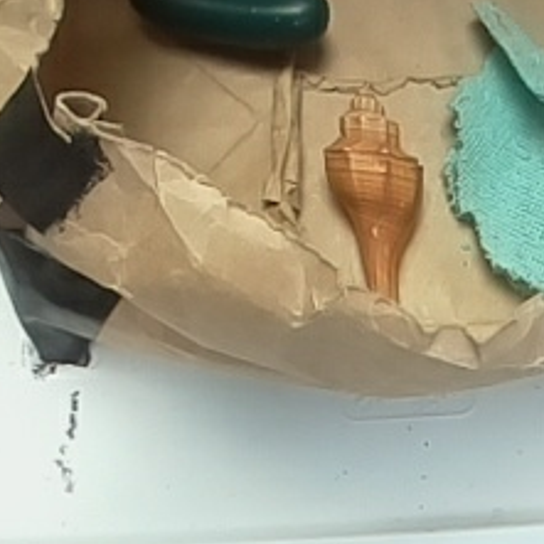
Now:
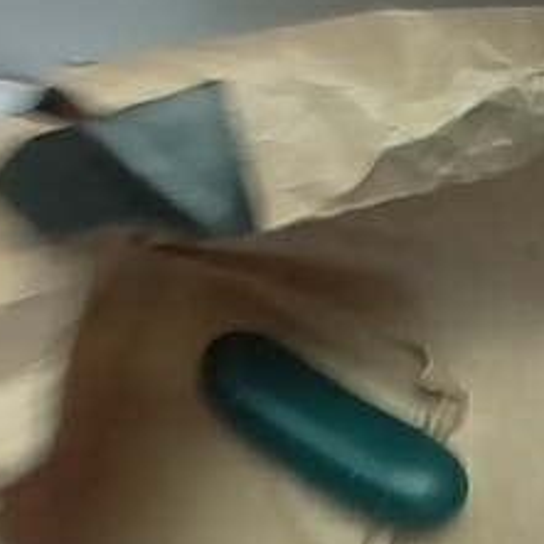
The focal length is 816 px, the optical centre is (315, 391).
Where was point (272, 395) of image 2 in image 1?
out of view
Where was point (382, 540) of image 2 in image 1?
[286, 76]
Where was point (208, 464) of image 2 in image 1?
[155, 68]
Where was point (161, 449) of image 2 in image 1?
[117, 68]
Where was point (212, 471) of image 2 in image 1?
[160, 71]
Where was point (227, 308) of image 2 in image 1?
out of view
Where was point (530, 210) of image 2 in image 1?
out of view
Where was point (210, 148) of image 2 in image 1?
out of view
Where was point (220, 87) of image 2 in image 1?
out of view
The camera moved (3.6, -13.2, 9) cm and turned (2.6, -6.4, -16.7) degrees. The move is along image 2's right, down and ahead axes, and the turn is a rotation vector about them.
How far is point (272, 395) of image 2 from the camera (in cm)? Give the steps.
In image 1: out of view, so can't triangulate
Depth: about 19.9 cm
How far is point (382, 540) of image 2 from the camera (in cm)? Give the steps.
In image 1: (286, 76)
Lens distortion: small
With the camera's turn undone = (286, 76) rotated by (-2.6, 6.4, 16.7) degrees = (462, 133)
Shift in y = 133 - 540 = -407 px
Pixels from centre = 133 - 391 = -258 px
Depth = (focal length * move down - pixels from centre * move ahead) / shift = (816 * (-13.2) - (-258) * 9) / (-407) = (-10771.2 - (-2322)) / (-407) = -8449.2 / (-407) = 20.8 cm
